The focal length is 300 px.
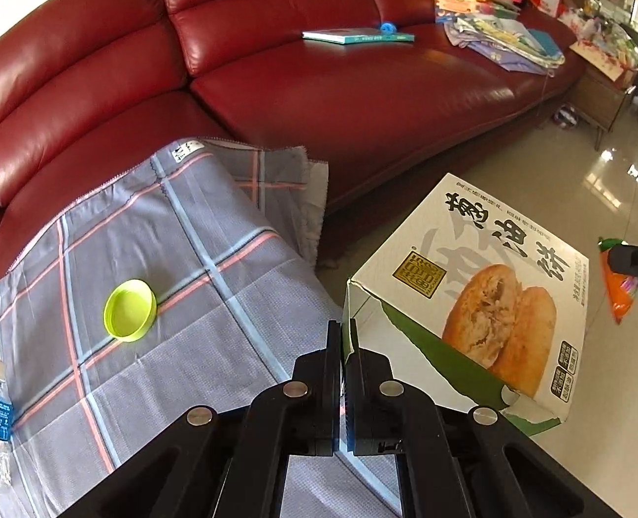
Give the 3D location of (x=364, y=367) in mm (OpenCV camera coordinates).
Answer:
(13, 33, 87)

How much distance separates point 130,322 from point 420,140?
0.542 meters

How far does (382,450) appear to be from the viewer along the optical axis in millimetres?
67

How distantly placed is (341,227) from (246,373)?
456 millimetres

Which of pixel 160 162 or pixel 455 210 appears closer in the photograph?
pixel 455 210

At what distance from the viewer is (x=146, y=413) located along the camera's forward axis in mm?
183

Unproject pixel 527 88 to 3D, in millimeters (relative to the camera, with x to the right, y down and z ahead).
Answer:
(619, -517, 645)

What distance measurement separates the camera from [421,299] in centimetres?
10.0

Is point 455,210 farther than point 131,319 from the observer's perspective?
No

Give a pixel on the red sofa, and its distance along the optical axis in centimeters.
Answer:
(347, 97), 51.8 centimeters

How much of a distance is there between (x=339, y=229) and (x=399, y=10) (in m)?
0.965

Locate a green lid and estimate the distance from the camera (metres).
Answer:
(130,310), 0.229 metres

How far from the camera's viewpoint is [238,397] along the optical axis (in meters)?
0.190

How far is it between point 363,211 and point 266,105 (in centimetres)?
29.0

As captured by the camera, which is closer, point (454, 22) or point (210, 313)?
point (210, 313)

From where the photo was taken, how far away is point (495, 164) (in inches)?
39.72

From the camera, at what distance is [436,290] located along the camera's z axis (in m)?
0.102

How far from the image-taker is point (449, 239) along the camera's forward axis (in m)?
0.115

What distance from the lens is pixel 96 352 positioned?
8.30 inches

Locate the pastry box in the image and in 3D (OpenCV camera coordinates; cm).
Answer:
[485,289], at (6.2, 1.2, 10.2)
